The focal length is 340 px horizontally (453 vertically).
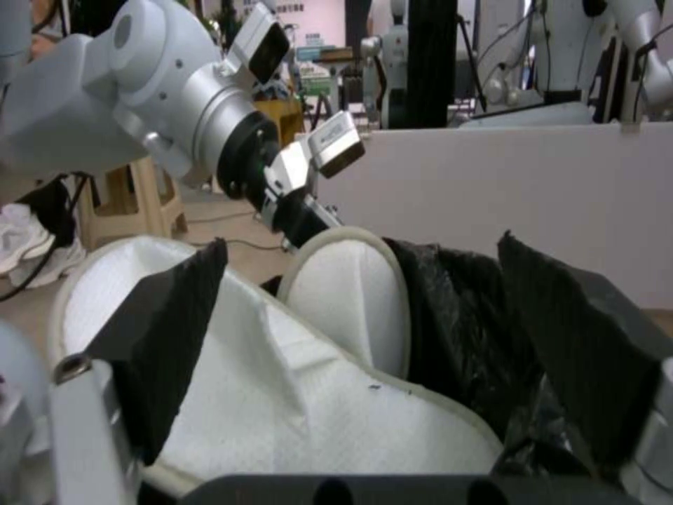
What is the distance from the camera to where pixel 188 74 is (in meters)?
0.311

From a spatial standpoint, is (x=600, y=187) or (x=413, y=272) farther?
(x=600, y=187)

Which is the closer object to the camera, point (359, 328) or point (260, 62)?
point (359, 328)

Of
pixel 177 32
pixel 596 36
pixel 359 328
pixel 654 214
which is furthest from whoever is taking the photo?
pixel 596 36

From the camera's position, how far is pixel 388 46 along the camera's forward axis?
113.95 inches

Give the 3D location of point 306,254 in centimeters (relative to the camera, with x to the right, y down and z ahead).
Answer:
(-2.3, 0.1, 26.0)

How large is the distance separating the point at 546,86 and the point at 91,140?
4.815ft

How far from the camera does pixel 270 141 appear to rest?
0.313 metres

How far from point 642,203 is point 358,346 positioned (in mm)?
1080

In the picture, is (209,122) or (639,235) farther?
(639,235)

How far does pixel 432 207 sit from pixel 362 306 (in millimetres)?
830

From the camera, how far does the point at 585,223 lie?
3.155ft

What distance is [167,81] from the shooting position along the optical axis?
0.310 metres

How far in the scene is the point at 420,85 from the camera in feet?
7.432

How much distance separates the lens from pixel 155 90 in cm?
31.2

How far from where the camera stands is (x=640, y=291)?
0.980m

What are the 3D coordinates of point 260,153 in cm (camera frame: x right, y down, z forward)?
(-6.9, -6.7, 30.7)

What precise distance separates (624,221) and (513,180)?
314 mm

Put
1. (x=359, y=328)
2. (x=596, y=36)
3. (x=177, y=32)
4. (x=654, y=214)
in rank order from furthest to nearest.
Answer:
(x=596, y=36)
(x=654, y=214)
(x=177, y=32)
(x=359, y=328)

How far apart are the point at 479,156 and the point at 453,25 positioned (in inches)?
58.52

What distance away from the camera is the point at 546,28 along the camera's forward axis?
4.108 feet

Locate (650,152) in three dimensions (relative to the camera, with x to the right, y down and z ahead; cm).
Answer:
(82.4, -19.9, 89.5)

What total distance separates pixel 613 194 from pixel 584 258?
5.83 inches
